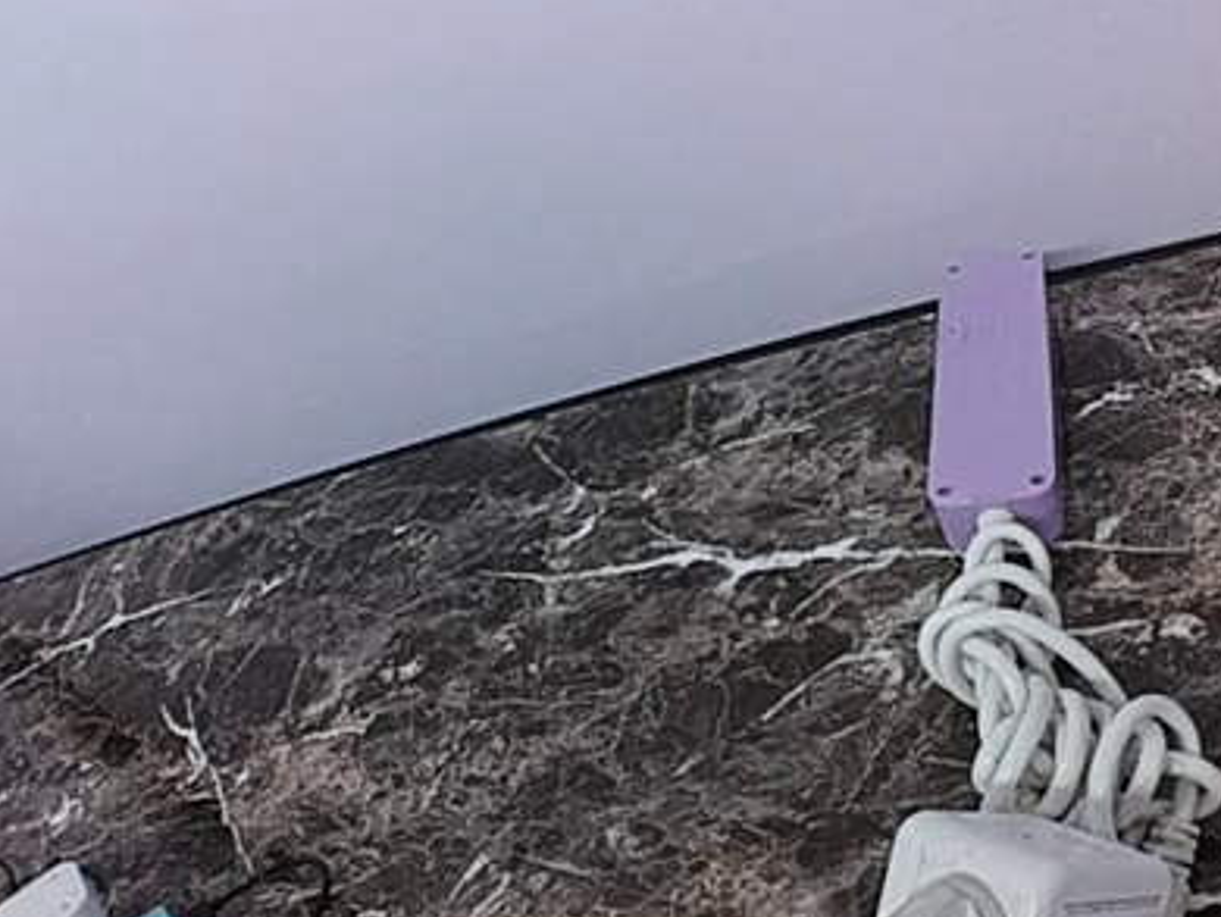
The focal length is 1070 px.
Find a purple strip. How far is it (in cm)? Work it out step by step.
Location: (994, 389)
Opposite edges: (931, 403), (1053, 399)
Size in the image = √((1053 - 931)² + (403 - 399)²) = 122 px
Actual size ≈ 5.1 cm
Distance = focal length × actual size / size in the image = 1070 × 5.1 / 122 = 44.7 cm
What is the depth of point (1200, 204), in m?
0.50
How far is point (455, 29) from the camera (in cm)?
47.2
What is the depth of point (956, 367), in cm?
45.0
